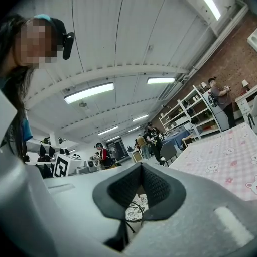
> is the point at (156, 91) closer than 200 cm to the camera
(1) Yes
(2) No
2
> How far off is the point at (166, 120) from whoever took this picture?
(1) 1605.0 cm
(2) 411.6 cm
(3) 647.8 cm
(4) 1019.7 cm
2
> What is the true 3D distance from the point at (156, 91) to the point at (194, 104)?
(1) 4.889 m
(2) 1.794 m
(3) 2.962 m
2
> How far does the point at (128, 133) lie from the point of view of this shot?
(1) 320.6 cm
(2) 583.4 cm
2
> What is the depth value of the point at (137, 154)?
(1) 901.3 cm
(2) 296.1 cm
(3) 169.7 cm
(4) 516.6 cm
4
